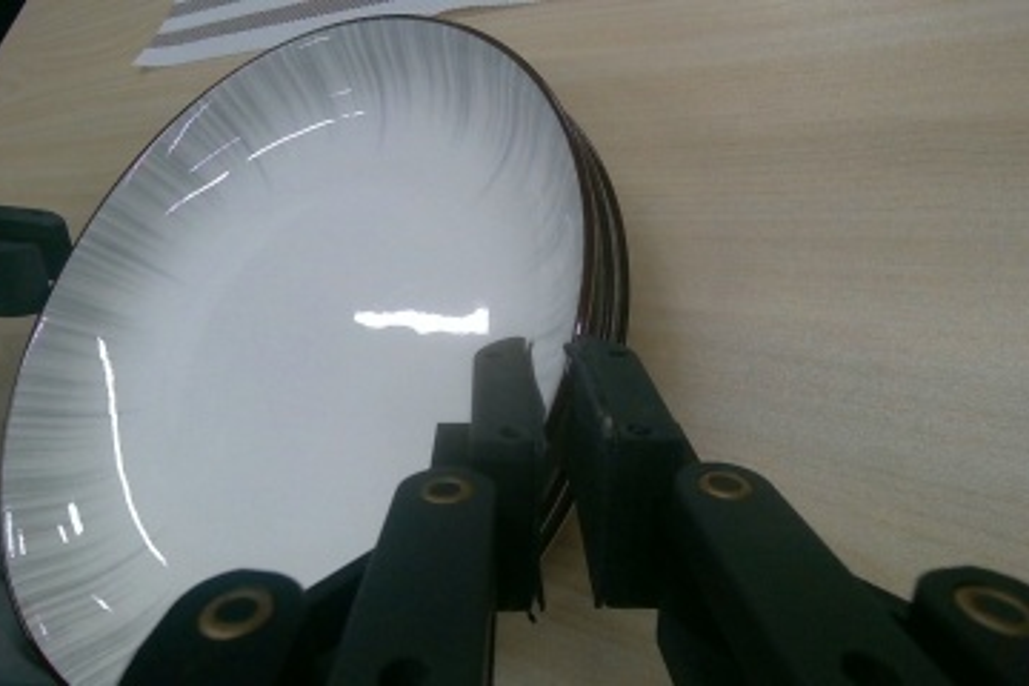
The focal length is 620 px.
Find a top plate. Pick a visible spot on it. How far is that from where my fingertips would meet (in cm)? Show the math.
Where the fingertips would meet: pixel (542, 379), depth ~ 11.2 cm
Top plate: pixel (332, 235), depth ~ 19.9 cm
Ahead = object depth - fingertip depth = 19.9 - 11.2 = 8.7 cm
Right of the fingertips ~ -6.0 cm
Down from the fingertips ~ -4.1 cm
Total distance = sqrt(ahead**2 + right**2 + down**2) = sqrt(8.7**2 + (-6.0)**2 + (-4.1)**2) = 11.3 cm
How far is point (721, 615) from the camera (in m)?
0.06
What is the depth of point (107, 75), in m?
0.37
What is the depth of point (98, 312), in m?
0.20
